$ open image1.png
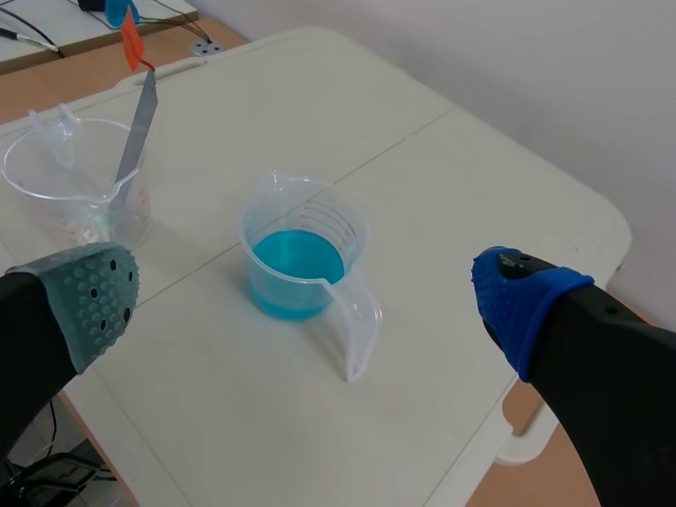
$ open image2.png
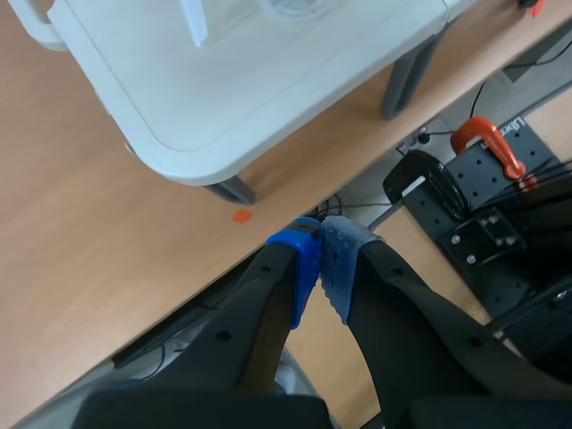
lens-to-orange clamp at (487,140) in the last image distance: 0.45 m
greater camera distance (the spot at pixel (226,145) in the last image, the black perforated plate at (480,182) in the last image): the black perforated plate at (480,182) in the last image
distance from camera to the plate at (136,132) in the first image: 0.31 m
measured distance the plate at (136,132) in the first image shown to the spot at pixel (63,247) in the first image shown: 0.13 m
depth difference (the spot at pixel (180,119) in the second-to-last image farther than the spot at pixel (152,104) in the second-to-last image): 0.17 m
